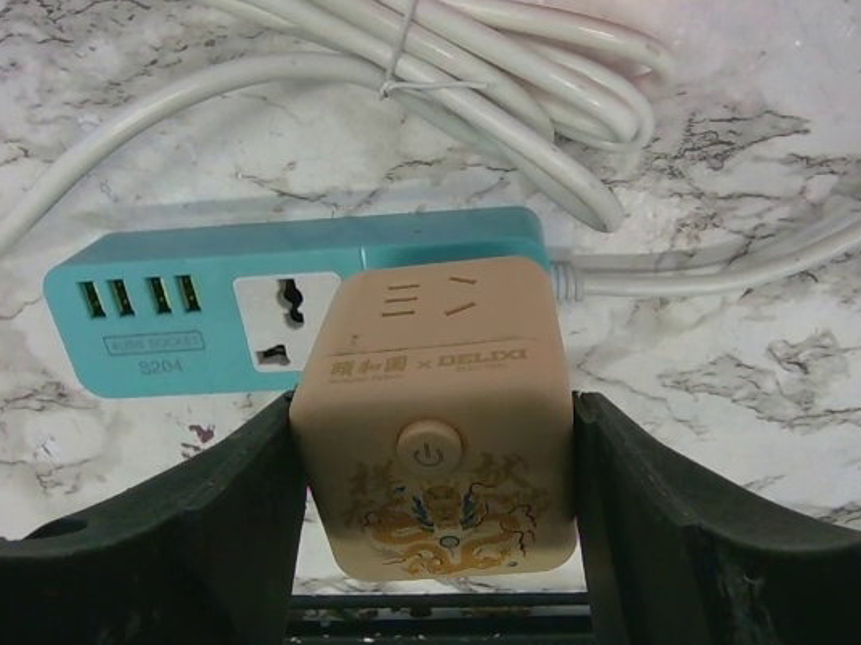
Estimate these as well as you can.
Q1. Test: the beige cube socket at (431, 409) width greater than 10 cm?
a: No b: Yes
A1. a

